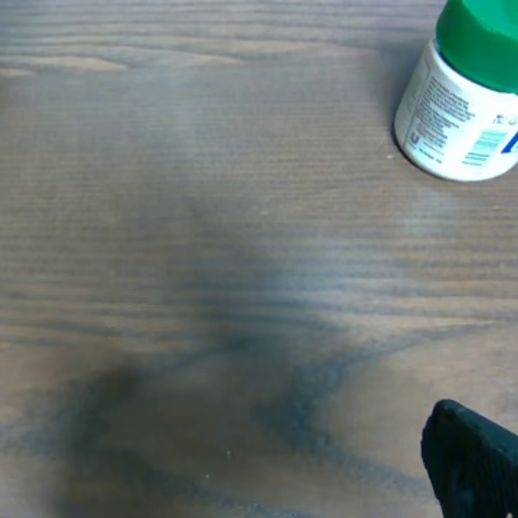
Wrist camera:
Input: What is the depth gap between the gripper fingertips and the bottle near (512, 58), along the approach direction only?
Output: approx. 12.6 centimeters
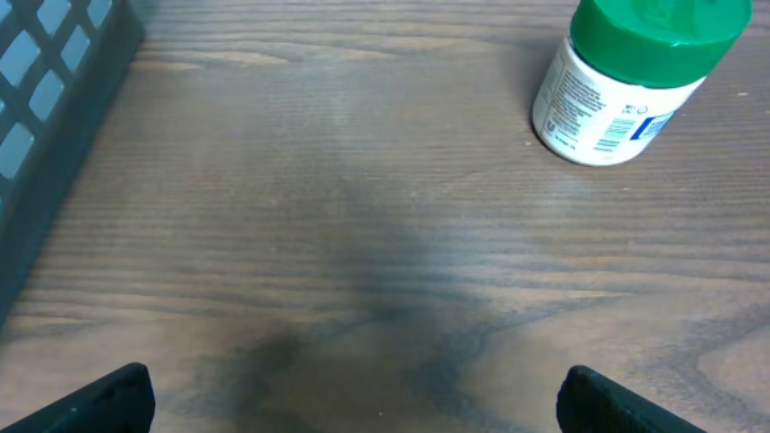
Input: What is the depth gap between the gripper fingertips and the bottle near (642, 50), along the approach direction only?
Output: approx. 12.5 centimeters
